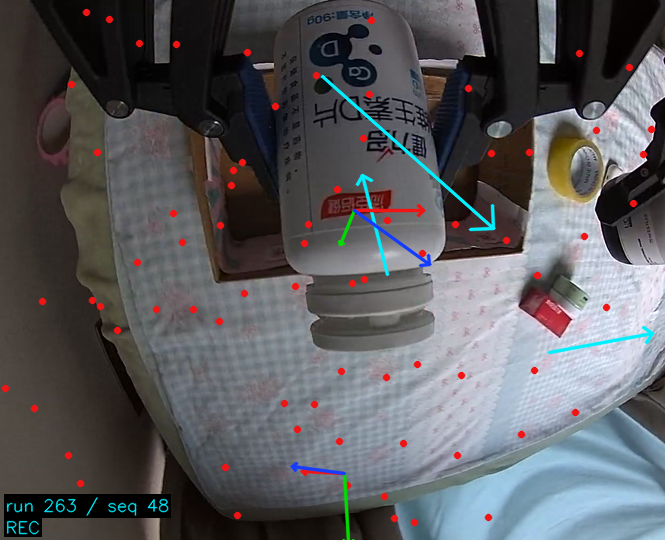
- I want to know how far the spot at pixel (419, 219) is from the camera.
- 0.081m
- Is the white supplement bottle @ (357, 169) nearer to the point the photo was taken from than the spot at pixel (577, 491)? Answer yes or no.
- yes
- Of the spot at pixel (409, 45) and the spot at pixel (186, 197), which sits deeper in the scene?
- the spot at pixel (186, 197)
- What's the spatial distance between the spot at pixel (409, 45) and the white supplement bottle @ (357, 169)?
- 0.049m
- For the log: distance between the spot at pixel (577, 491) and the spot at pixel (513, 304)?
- 0.856m
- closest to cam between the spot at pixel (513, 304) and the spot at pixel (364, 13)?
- the spot at pixel (364, 13)
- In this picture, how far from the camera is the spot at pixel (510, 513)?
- 0.684m
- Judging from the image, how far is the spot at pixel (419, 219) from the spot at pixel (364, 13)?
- 0.065m
